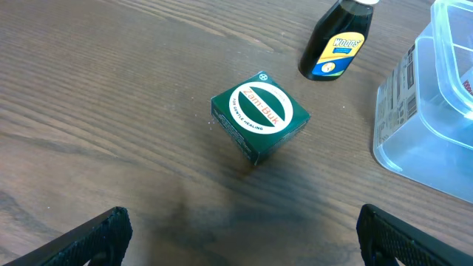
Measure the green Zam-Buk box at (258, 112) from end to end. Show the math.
Actual span ≈ 6.6 cm
Edges: (237, 86), (283, 142)
Apparent span = √((283 − 237)² + (142 − 86)²) = 72 px
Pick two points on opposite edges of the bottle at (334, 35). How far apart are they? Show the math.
Actual span ≈ 5.0 cm
Edges: (315, 27), (361, 47)
Apparent span = √((361 − 315)² + (47 − 27)²) = 50 px
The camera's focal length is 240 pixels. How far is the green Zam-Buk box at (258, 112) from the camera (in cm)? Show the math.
Depth = focal length × actual span ÷ apparent span = 240 × 6.6 ÷ 72 = 22.0 cm
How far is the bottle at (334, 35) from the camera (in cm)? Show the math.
Depth = focal length × actual span ÷ apparent span = 240 × 5.0 ÷ 50 = 24.0 cm
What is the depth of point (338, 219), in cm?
19.3
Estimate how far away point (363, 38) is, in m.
0.23
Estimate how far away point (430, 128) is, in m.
0.16
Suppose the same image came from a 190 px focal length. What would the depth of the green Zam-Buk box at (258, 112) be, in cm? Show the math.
Depth = focal length × actual span ÷ apparent span = 190 × 6.6 ÷ 72 = 17.4 cm
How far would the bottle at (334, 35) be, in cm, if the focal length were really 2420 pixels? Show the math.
Depth = focal length × actual span ÷ apparent span = 2420 × 5.0 ÷ 50 = 242.0 cm
